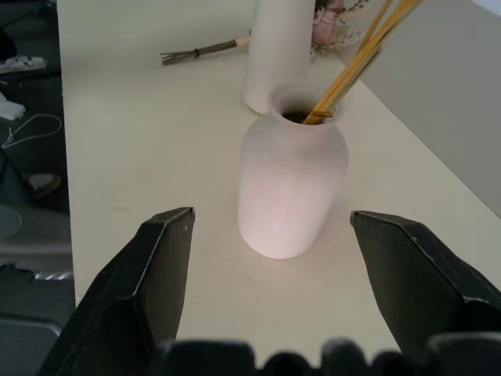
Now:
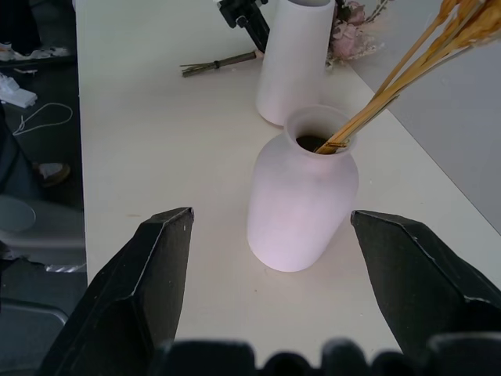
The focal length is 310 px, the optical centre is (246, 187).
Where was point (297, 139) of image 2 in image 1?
[283, 115]
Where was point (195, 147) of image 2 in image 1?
[182, 140]
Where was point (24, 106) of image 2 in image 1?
[12, 118]
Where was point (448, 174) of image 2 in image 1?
[440, 156]
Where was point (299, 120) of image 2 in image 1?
[283, 95]
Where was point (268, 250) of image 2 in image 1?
[259, 236]
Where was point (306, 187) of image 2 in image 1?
[294, 162]
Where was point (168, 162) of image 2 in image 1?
[155, 156]
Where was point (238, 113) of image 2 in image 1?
[225, 106]
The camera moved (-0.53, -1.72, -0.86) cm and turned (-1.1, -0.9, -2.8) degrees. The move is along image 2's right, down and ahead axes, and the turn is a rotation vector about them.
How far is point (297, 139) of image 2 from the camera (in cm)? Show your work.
In image 1: (283, 115)
Lens distortion: small
With the camera's turn undone = (283, 115) rotated by (1.1, 0.9, 2.8) degrees = (292, 111)
Disparity in y = 111 − 139 = -28 px
Pixels from centre = 111 − 187 = -76 px
Depth = (focal length × move down − pixels from centre × move ahead) / disparity = (310 × (-1.72) − (-76) × (-0.86)) / (-28) = (-533.2 − 65.36) / (-28) = -598.56 / (-28) = 21.4 cm
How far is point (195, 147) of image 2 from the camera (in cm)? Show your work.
In image 1: (182, 140)
Lens distortion: small
With the camera's turn undone = (182, 140) rotated by (1.1, 0.9, 2.8) degrees = (189, 131)
Disparity in y = 131 − 147 = -16 px
Pixels from centre = 131 − 187 = -56 px
Depth = (focal length × move down − pixels from centre × move ahead) / disparity = (310 × (-1.72) − (-56) × (-0.86)) / (-16) = (-533.2 − 48.16) / (-16) = -581.36 / (-16) = 36.3 cm
